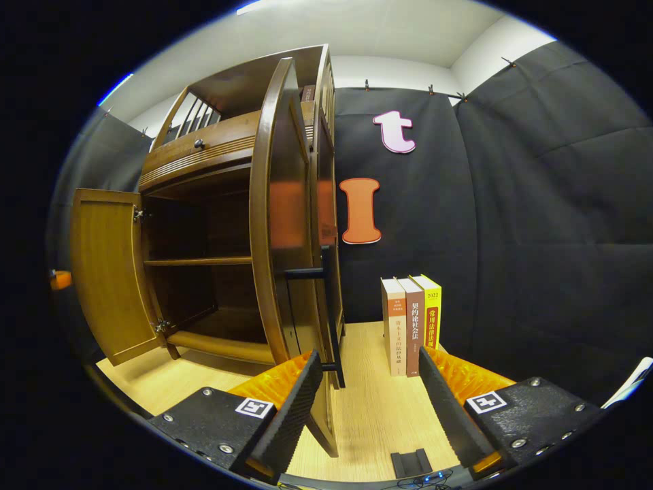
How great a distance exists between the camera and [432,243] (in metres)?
0.855

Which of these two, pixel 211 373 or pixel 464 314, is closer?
pixel 211 373

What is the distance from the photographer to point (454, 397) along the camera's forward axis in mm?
61

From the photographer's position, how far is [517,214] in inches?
24.42

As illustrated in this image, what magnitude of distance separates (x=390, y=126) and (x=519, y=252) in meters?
0.862

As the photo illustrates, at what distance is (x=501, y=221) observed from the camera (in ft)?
2.318

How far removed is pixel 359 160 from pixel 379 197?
211 mm

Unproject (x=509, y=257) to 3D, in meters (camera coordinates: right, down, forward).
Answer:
(0.753, 0.056, 0.676)

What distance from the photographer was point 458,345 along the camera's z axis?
84.6 centimetres

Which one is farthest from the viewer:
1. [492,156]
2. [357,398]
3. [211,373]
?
[492,156]

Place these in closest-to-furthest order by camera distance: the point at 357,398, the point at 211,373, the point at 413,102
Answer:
the point at 357,398, the point at 211,373, the point at 413,102

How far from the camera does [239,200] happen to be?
0.759 m

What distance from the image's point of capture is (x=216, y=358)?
58.4 cm

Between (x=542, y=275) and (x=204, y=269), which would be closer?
(x=542, y=275)

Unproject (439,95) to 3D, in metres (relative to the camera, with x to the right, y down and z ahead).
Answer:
(0.574, -0.970, 0.829)

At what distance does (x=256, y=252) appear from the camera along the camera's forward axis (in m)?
0.163

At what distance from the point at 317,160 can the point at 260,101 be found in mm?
773

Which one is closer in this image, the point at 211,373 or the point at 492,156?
the point at 211,373

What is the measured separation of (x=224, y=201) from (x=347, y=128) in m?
0.642

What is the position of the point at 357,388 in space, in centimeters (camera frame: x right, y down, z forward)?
(5.8, 40.1, 43.0)

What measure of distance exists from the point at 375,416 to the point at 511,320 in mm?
774

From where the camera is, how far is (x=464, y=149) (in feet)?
2.700

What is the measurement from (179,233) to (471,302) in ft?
4.193
